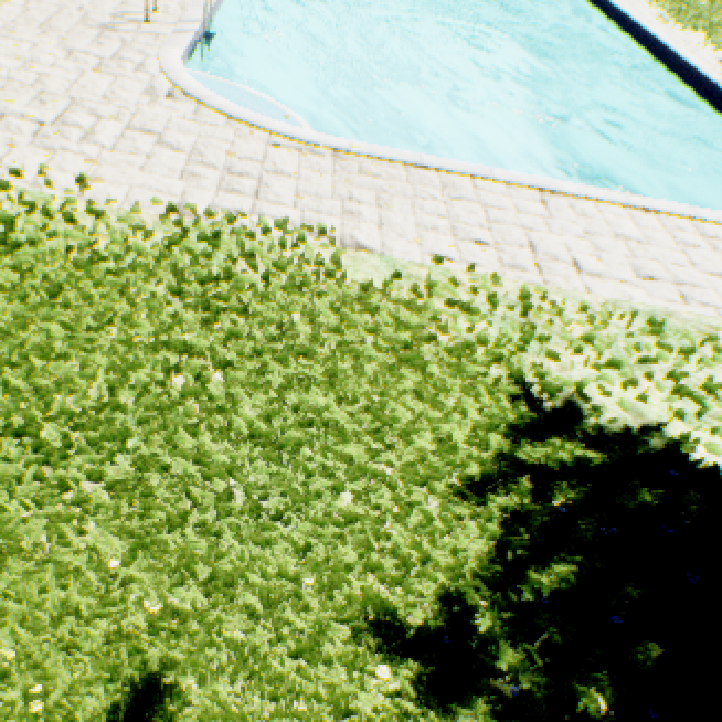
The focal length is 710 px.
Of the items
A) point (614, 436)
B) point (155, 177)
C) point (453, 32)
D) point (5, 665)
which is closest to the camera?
point (5, 665)

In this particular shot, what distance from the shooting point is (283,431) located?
14.2 feet

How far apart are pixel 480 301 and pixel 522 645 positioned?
3510mm

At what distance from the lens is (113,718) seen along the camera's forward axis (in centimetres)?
259

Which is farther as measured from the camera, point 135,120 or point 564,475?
point 135,120

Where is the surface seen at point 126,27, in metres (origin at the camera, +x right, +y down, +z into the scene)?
(-3.46, -4.72, 10.86)

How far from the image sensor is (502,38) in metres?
27.0

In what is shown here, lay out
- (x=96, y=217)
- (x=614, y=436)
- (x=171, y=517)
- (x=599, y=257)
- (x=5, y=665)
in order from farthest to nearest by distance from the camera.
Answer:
(x=599, y=257) → (x=96, y=217) → (x=614, y=436) → (x=171, y=517) → (x=5, y=665)

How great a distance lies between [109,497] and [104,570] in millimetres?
523

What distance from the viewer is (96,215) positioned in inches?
236

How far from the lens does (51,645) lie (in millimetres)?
2781

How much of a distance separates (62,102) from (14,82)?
0.71 meters

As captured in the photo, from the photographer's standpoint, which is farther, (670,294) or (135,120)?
(135,120)

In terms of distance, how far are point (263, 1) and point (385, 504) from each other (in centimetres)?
2423

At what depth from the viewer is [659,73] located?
727 inches

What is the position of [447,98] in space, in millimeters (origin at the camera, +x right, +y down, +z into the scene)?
(2246, -7148, 21873)

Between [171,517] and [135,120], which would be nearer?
[171,517]

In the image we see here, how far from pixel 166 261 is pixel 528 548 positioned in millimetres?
3485

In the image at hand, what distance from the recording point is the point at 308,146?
8.48m

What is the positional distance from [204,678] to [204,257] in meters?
3.84

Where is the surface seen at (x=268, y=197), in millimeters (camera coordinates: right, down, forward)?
(-940, -1522, 7144)

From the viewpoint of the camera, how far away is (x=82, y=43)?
986cm

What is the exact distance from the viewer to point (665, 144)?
1735 centimetres
